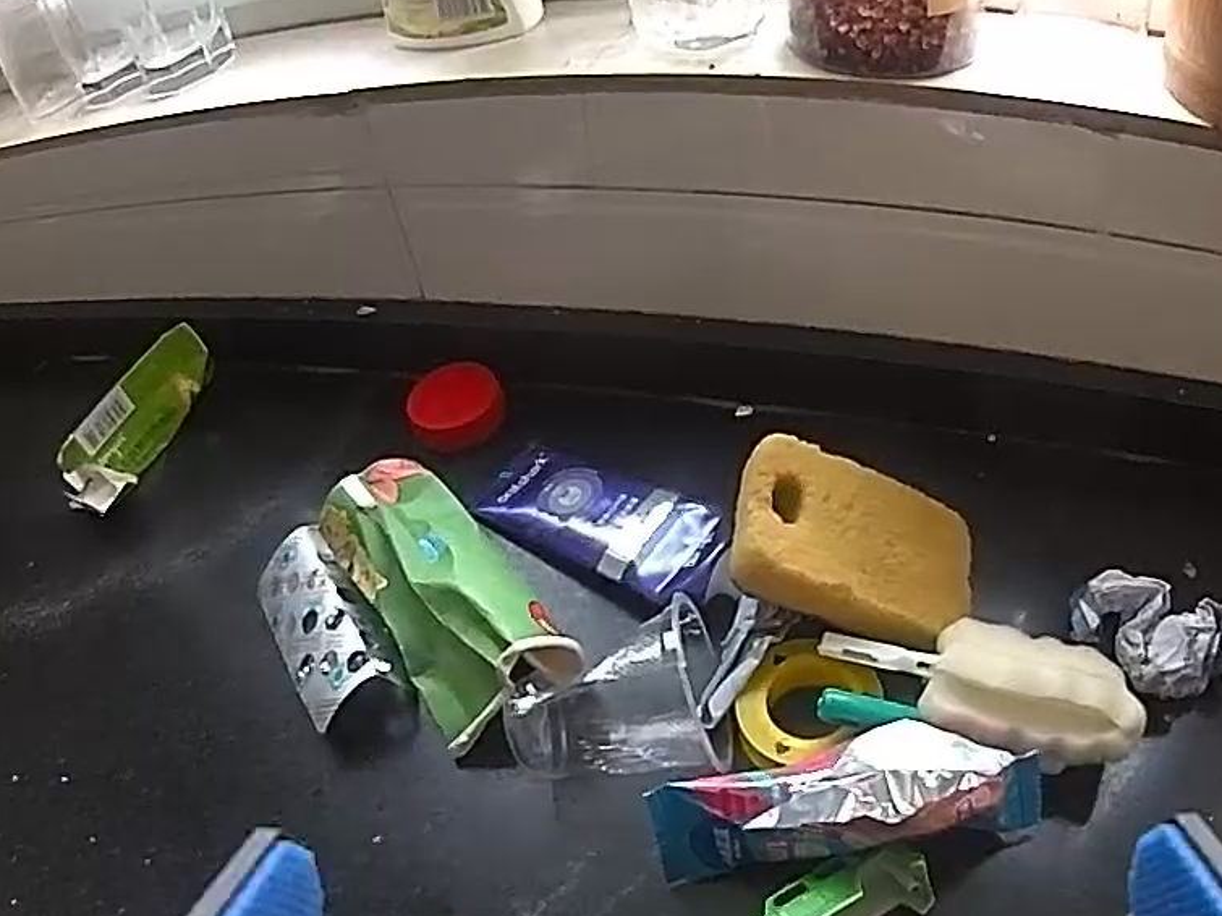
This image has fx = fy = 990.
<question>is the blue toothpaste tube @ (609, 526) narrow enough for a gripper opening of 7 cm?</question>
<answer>yes</answer>
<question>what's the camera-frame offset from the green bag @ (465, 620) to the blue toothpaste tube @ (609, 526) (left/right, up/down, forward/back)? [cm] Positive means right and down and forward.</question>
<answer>(+4.9, -3.7, +5.7)</answer>
